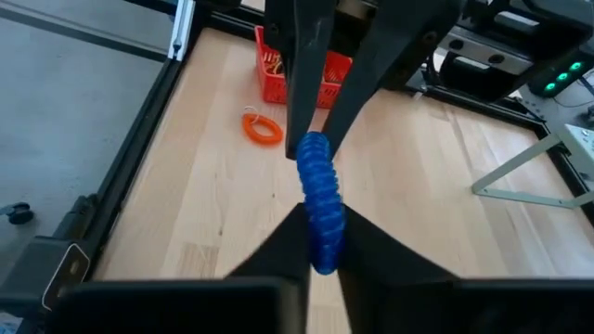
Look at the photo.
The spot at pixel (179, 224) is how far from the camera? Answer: 11.8 inches
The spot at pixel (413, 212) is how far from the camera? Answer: 16.0 inches
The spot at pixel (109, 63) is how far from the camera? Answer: 57.9 inches
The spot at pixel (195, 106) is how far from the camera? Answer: 15.6 inches
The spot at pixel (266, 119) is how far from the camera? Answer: 16.2 inches
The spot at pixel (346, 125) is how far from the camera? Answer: 4.3 inches
